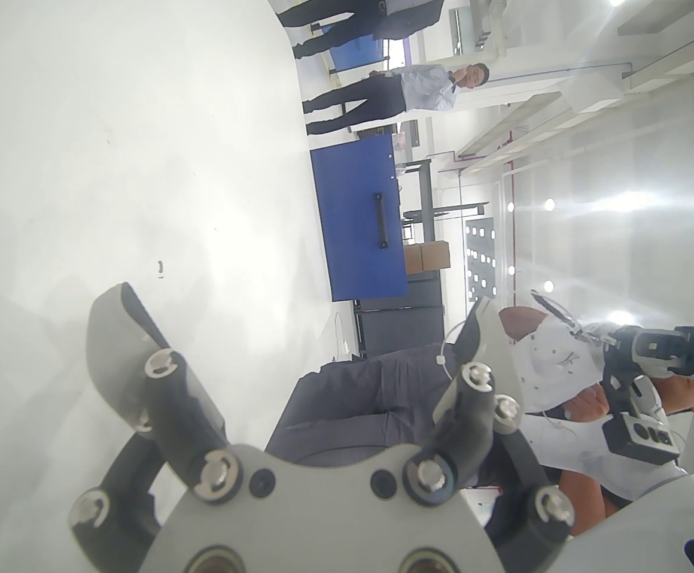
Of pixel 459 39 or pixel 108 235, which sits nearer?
pixel 108 235

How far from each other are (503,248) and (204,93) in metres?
7.28

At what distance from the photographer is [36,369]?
4.07 inches

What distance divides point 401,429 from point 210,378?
781 mm

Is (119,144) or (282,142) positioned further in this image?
(282,142)

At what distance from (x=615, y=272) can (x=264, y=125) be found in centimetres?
589.1

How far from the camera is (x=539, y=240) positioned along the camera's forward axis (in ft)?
19.31

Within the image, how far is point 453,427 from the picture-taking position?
71 millimetres

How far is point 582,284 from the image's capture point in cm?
503.8

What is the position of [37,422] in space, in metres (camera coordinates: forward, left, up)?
(0.101, 0.127, -0.056)

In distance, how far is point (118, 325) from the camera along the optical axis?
0.08 metres

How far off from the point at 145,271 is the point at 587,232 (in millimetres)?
6349

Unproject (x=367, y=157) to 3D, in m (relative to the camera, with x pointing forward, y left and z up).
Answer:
(0.688, -0.049, 0.309)

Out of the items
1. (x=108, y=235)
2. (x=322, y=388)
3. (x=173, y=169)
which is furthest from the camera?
(x=322, y=388)

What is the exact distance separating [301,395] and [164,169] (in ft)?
3.27

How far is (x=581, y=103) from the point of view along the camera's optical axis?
4151mm

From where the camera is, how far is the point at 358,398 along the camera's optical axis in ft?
3.24

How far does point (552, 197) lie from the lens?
18.109 feet

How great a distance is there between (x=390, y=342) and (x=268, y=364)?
4.11 metres

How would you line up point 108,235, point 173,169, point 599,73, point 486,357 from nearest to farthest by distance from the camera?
point 486,357, point 108,235, point 173,169, point 599,73

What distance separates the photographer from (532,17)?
4.20 meters

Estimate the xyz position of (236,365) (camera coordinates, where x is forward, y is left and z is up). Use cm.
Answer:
(25.7, 10.2, -7.3)

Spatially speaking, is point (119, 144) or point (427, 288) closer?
point (119, 144)
